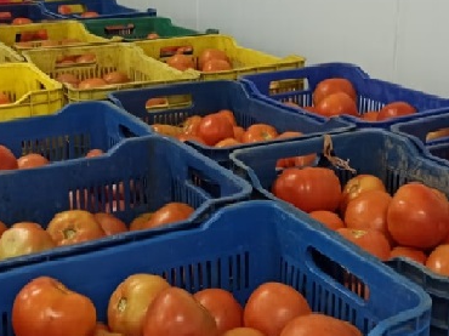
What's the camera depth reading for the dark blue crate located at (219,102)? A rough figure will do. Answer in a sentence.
The image puts the dark blue crate located at (219,102) at a depth of 2.7 meters.
